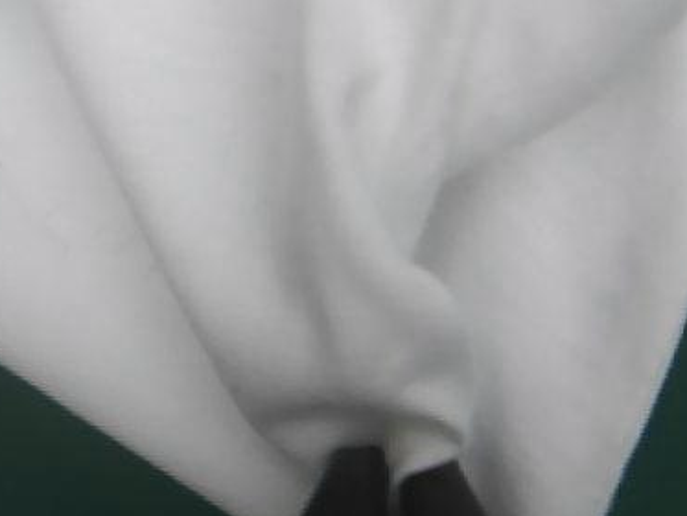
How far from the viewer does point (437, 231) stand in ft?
0.408

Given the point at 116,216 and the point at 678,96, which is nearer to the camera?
the point at 678,96

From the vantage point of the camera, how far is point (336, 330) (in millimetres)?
121

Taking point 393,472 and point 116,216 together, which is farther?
point 116,216

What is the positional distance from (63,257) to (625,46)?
0.088m

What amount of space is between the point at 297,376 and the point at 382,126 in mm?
36

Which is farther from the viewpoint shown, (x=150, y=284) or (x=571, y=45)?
(x=150, y=284)

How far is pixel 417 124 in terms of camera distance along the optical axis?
118 millimetres

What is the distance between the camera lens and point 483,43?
11.5 cm

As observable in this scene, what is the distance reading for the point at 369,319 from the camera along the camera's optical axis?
0.119 m

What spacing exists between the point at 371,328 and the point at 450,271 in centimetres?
1.4

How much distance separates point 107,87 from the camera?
0.430 feet

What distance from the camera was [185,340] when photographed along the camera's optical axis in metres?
0.139

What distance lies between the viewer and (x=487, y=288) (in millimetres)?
123

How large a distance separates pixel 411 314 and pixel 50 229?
2.38 inches

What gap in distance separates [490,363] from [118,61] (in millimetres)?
67

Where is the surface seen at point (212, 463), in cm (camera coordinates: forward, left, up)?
(14.1, 2.0, -3.2)

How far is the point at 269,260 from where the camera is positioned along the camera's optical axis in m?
0.125

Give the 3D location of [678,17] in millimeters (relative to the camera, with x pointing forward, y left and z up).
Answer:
(113, -42, 30)

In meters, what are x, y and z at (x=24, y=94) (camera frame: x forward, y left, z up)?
(0.143, 0.049, 0.025)

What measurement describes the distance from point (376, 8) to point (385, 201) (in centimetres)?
2.5
